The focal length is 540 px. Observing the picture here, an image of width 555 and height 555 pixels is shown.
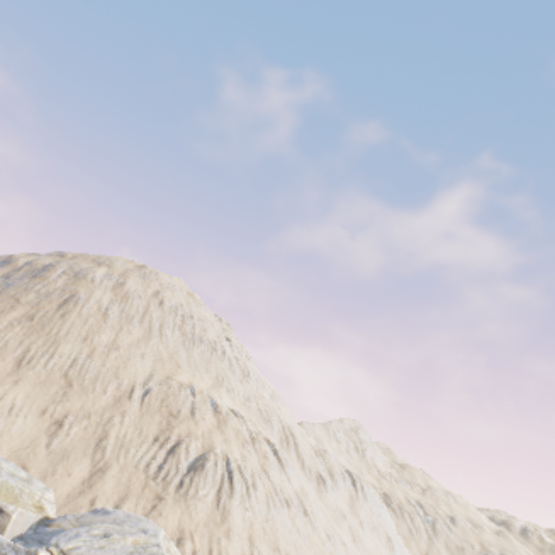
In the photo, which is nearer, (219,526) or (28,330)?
(219,526)

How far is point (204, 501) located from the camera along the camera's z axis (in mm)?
50385

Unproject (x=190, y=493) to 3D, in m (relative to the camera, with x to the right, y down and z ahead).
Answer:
(-8.62, 21.79, 50.59)

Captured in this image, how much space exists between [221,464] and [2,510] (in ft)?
104

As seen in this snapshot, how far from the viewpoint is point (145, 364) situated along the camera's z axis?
7471 cm

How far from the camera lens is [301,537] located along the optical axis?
56927 mm

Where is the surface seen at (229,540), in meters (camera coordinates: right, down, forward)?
(-4.41, 24.65, 47.05)

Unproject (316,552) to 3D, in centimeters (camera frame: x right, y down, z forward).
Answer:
(405, 3018, 5641)

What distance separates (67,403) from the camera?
58117 millimetres

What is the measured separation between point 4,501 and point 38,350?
3895cm

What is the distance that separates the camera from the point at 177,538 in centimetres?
4400

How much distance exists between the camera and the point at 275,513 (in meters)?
56.1

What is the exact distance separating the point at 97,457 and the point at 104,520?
76.5ft

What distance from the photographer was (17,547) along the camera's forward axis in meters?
23.0

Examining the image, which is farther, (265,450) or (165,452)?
(265,450)

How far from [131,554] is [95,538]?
2.34m

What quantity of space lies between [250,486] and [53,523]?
102ft

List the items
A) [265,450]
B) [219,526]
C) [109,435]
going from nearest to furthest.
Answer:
1. [219,526]
2. [109,435]
3. [265,450]

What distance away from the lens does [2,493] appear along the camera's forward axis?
28898 millimetres

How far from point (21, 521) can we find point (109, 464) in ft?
78.5

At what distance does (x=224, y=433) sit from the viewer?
214ft

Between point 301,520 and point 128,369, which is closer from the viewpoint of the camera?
point 301,520

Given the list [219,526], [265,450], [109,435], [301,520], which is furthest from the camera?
[265,450]
